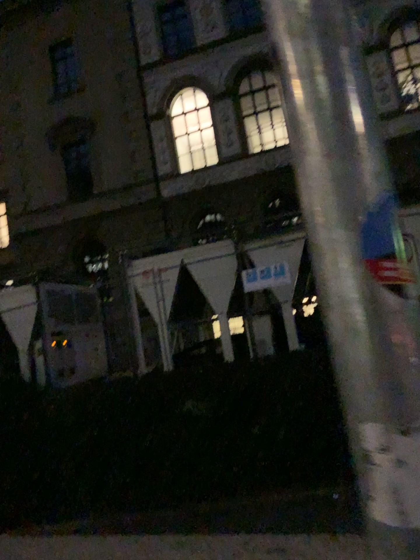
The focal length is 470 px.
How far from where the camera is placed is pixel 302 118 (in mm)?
383

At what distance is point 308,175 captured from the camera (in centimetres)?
38

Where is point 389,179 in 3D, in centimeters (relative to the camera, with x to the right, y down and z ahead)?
(14, -8, 37)

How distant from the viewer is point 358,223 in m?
0.36

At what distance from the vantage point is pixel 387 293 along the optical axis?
1.15ft

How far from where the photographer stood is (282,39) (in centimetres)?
41

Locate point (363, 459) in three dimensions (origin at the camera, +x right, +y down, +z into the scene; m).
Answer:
(0.12, 0.14, 0.36)

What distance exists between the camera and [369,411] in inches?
13.7

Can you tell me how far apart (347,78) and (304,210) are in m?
0.11

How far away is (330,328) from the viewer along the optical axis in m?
0.38

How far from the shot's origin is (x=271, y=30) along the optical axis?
434mm

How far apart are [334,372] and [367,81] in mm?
240

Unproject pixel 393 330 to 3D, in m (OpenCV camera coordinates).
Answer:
(0.14, 0.04, 0.34)

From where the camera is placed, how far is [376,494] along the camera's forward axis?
1.15ft
